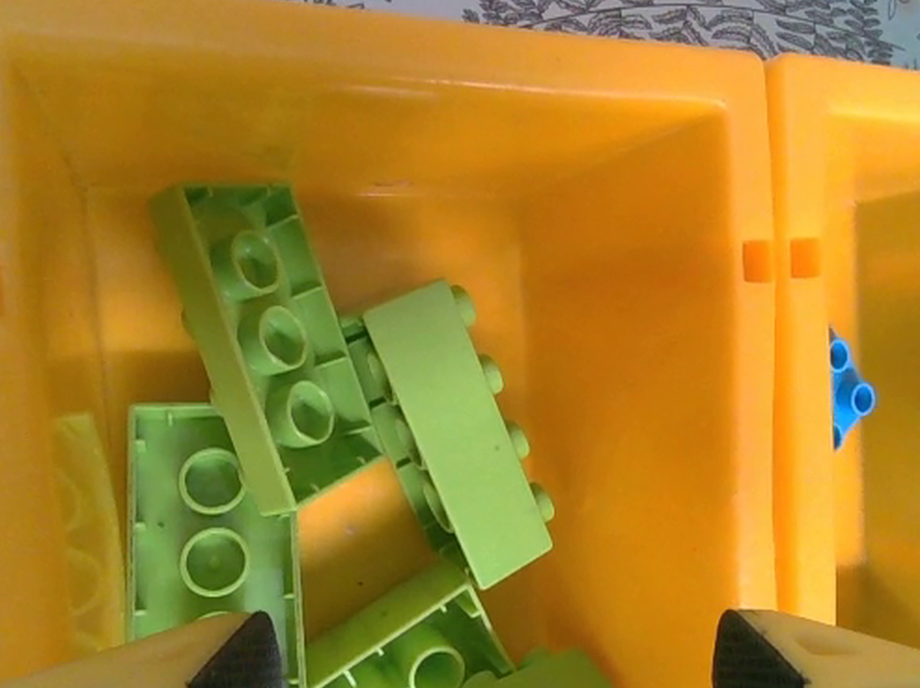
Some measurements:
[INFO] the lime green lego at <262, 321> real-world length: 6cm.
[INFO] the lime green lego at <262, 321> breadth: 3cm.
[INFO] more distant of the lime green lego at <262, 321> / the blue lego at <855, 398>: The blue lego.
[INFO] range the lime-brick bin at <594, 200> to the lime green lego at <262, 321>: 7cm.
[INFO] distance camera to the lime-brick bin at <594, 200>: 15cm.
